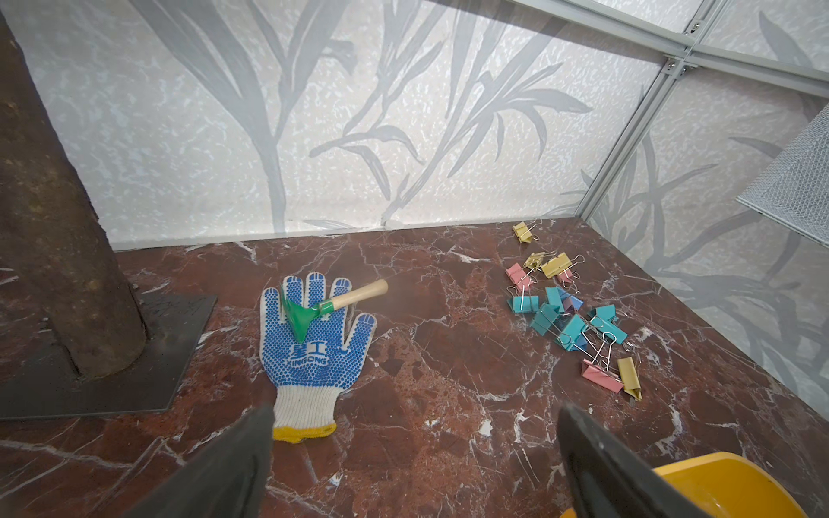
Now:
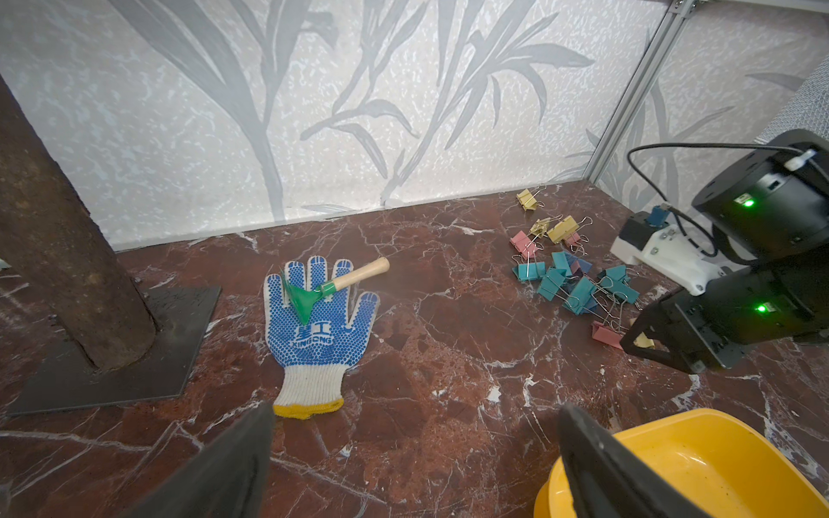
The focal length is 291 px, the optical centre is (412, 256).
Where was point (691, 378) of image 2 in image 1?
[673, 423]
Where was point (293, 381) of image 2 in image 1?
[286, 402]
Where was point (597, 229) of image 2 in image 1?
[588, 267]
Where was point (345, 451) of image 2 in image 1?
[334, 479]
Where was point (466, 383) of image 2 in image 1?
[458, 415]
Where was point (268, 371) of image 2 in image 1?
[260, 390]
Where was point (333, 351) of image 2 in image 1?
[328, 373]
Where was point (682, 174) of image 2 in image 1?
[668, 221]
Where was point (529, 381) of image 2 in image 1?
[520, 416]
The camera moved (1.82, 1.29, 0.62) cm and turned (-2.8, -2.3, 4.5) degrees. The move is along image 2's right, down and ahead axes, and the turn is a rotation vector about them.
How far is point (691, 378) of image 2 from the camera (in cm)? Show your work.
In image 1: (673, 423)
Lens distortion: small, but non-square pixels can throw off triangulation
Depth by eye ≈ 38.8 cm
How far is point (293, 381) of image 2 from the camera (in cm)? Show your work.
In image 1: (286, 402)
Lens distortion: small, but non-square pixels can throw off triangulation
Depth by eye ≈ 31.7 cm
